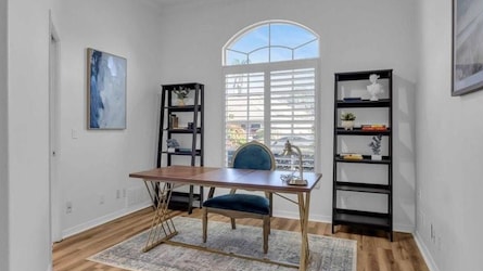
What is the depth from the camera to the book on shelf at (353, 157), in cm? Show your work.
Edge pixels: (341, 156), (363, 157)
Actual size across the view ≈ 24.5 cm
Apparent size = √((363 − 341)² + (157 − 156)²) = 22 px
Focal length ≈ 340 px
Distance = focal length × actual size ÷ apparent size = 340 × 24.5 ÷ 22 = 378.6 cm
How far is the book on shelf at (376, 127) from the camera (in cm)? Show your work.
Edge pixels: (361, 128), (388, 128)
Actual size across the view ≈ 30.3 cm
Apparent size = 388 − 361 = 27 px
Distance = focal length × actual size ÷ apparent size = 340 × 30.3 ÷ 27 = 381.6 cm
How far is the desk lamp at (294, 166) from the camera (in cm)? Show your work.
Edge pixels: (288, 140), (296, 185)
Actual size across the view ≈ 36.1 cm
Apparent size = √((296 − 288)² + (185 − 140)²) = 46 px
Distance = focal length × actual size ÷ apparent size = 340 × 36.1 ÷ 46 = 266.8 cm
